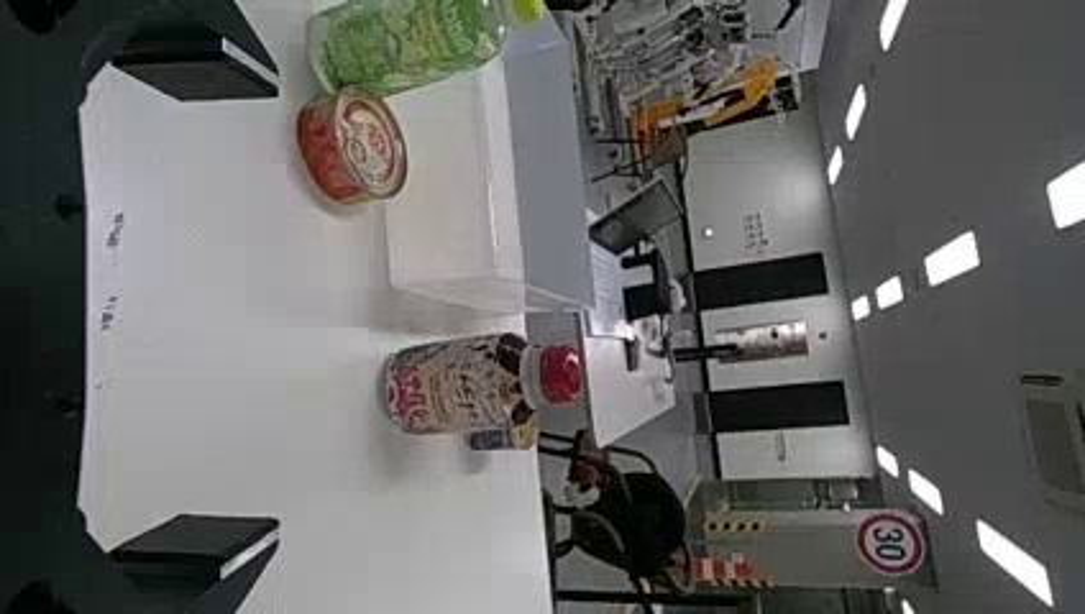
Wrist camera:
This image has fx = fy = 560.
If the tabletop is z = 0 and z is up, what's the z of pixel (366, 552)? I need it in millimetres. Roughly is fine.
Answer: 0
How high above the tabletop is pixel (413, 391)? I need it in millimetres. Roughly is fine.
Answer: 29
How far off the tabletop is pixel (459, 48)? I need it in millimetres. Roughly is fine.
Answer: 100
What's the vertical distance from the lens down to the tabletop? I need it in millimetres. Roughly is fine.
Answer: 247
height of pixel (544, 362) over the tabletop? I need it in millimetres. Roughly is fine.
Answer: 118
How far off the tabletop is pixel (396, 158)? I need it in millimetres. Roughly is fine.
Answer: 32
